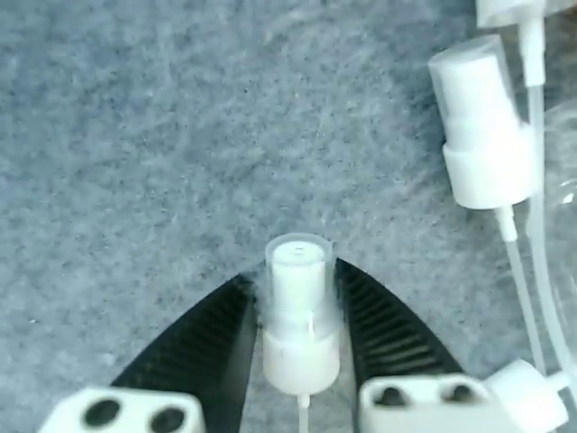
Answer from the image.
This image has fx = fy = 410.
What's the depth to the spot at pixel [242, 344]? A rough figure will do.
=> approximately 4 in
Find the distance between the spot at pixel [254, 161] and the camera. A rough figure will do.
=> approximately 5 in
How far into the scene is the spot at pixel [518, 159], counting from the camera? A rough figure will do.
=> approximately 4 in
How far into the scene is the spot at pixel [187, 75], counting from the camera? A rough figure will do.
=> approximately 5 in
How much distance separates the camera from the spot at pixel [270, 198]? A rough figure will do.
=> approximately 5 in
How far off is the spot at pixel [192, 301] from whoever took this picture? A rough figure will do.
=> approximately 6 in
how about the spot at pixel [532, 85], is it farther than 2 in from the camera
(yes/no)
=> yes
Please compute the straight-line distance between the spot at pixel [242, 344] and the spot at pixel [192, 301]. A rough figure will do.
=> approximately 2 in
